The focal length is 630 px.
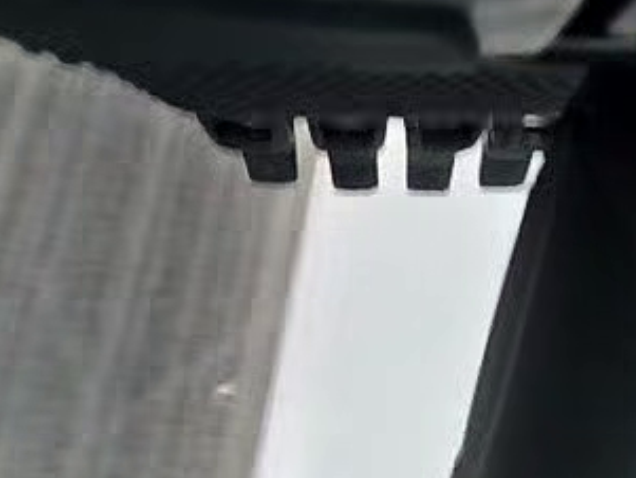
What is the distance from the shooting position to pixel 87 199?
613 mm

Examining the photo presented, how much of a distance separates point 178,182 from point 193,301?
0.391 feet

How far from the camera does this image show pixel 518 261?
60 millimetres

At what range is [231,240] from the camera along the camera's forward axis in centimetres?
66.0

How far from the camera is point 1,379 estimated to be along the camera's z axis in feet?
1.80

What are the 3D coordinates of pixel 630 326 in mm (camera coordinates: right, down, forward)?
(24, 7, 45)

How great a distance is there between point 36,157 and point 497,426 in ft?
2.02

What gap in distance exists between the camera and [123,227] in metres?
0.62

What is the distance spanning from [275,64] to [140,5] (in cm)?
1.2

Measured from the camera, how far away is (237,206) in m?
0.67

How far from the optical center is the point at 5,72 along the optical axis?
61.3cm

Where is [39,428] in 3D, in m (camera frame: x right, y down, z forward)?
(-0.236, 0.162, 0.551)

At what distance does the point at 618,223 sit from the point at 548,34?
0.65 inches

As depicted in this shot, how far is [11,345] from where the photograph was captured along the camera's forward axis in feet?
1.83

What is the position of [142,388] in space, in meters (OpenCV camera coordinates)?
(-0.161, 0.138, 0.590)

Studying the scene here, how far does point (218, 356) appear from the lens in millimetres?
625

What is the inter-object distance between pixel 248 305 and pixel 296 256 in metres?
0.07
